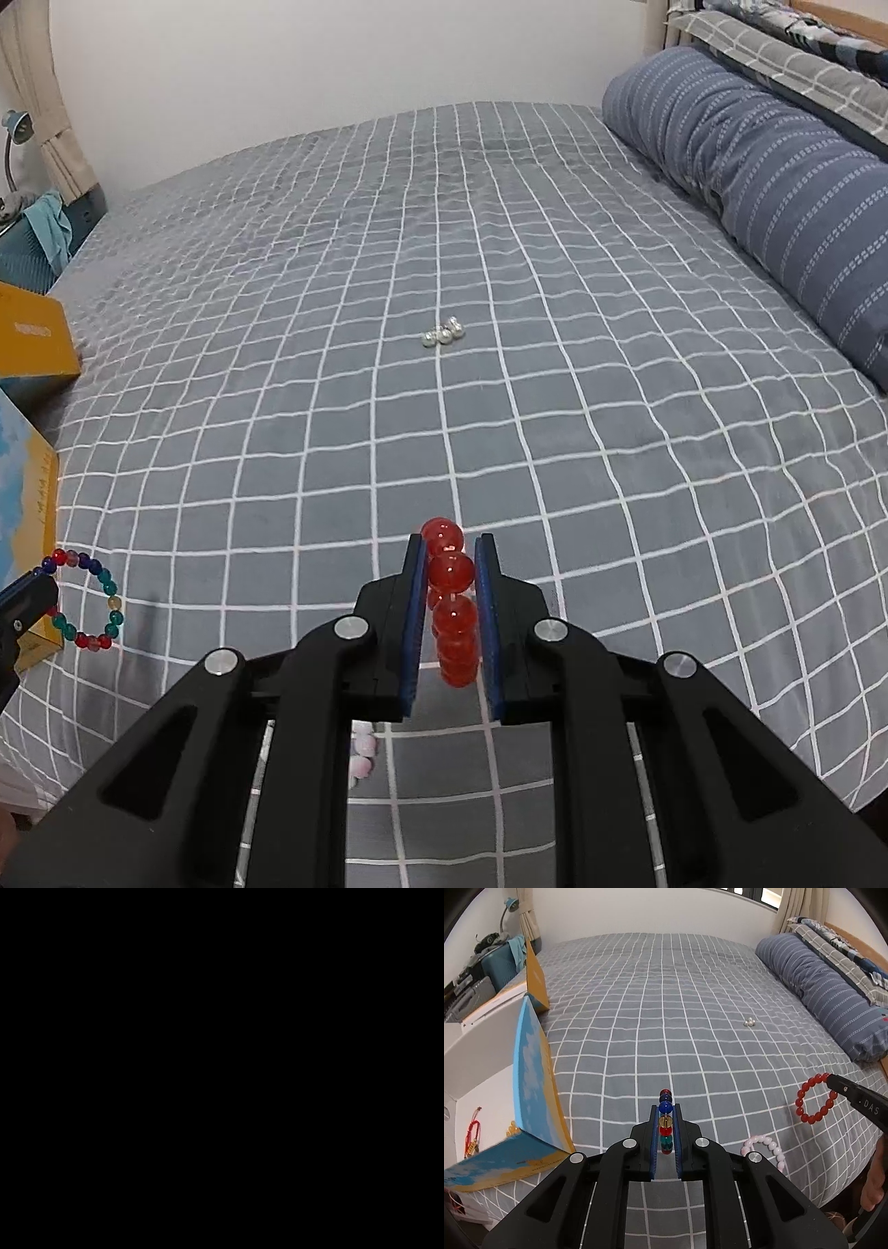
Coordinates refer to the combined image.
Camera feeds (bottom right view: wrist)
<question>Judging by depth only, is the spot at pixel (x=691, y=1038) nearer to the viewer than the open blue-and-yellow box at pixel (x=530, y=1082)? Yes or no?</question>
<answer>no</answer>
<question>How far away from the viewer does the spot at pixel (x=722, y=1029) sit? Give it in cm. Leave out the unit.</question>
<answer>33.7</answer>
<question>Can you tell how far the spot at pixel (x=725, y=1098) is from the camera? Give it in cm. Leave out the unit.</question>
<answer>23.8</answer>
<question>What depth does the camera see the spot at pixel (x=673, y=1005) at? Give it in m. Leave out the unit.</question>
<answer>0.388</answer>
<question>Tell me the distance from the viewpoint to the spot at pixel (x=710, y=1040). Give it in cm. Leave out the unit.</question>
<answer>31.3</answer>
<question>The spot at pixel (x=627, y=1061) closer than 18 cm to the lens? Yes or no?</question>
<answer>no</answer>
